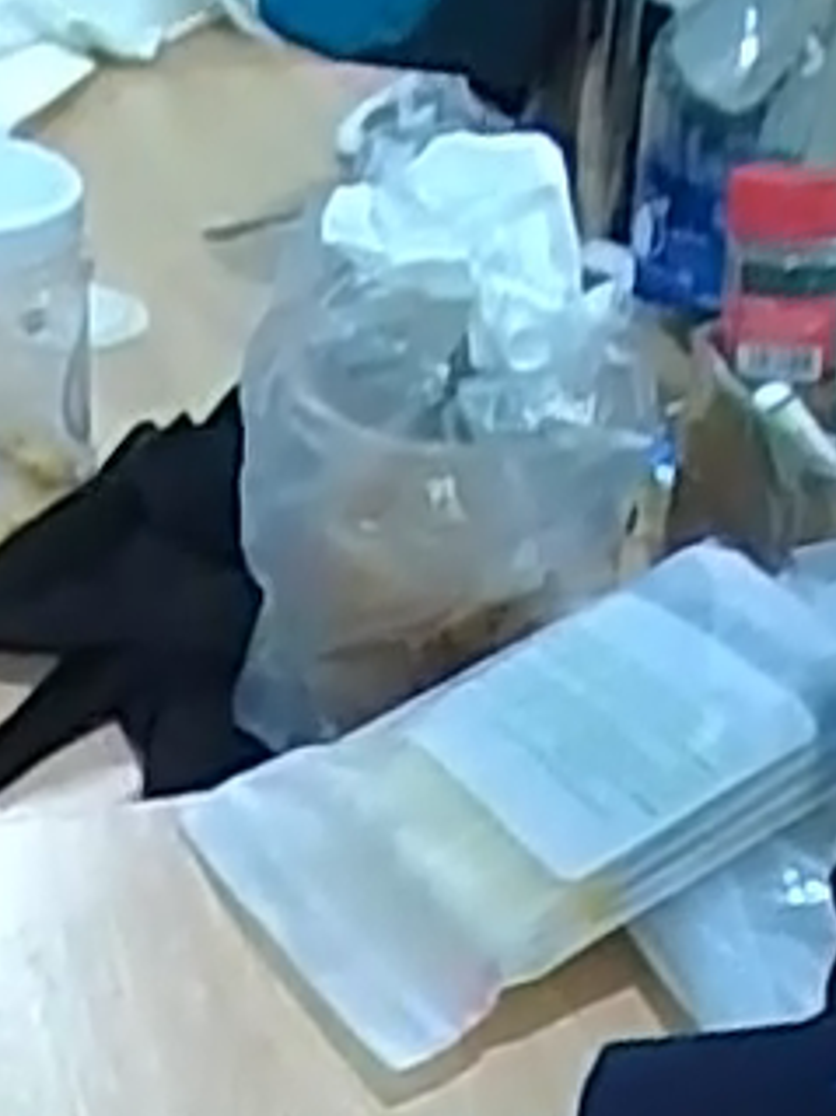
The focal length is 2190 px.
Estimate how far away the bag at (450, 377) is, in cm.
60.8
